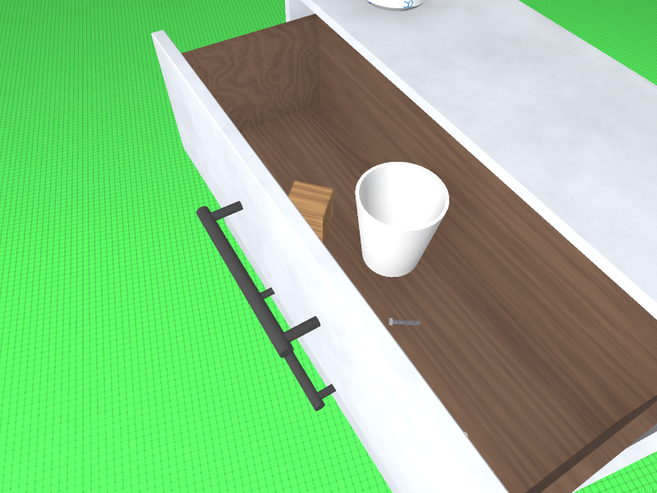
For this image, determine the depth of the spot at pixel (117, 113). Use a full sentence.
Relative to the camera, the spot at pixel (117, 113) sits at a depth of 1064 millimetres.
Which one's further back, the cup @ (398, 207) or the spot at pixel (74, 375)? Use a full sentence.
Between the cup @ (398, 207) and the spot at pixel (74, 375), the more distant from the lens is the spot at pixel (74, 375).
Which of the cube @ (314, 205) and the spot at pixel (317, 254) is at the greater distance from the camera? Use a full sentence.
Comparing the spot at pixel (317, 254) and the cube @ (314, 205), the more distant object is the cube @ (314, 205).
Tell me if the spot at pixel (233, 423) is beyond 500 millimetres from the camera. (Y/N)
Y
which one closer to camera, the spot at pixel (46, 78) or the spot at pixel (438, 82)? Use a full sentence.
For the spot at pixel (46, 78) versus the spot at pixel (438, 82), closer to the camera is the spot at pixel (438, 82).
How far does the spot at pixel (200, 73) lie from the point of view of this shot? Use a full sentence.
Along the camera's viewing axis, the spot at pixel (200, 73) is 489 millimetres out.
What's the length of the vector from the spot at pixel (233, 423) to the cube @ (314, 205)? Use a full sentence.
distance from the spot at pixel (233, 423) to the cube @ (314, 205) is roughly 376 millimetres
